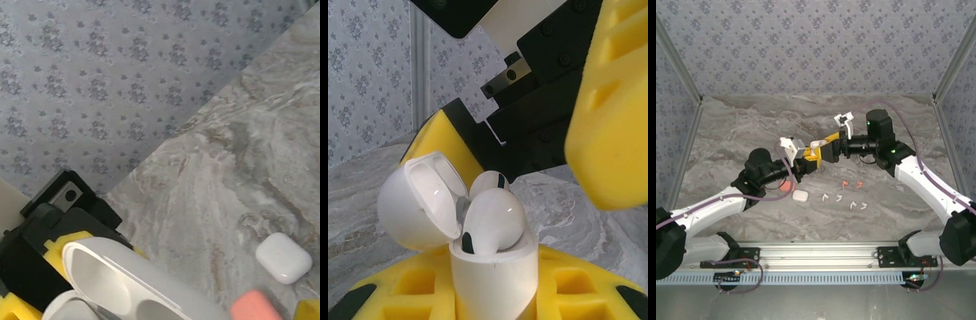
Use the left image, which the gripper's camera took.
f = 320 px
Is the closed white case at pixel <283, 257> more than 100mm in width?

No.

I'm wondering how far the closed white case at pixel <283, 257> is from the pink case at pixel <258, 319>. Measure in millimeters.

73mm.

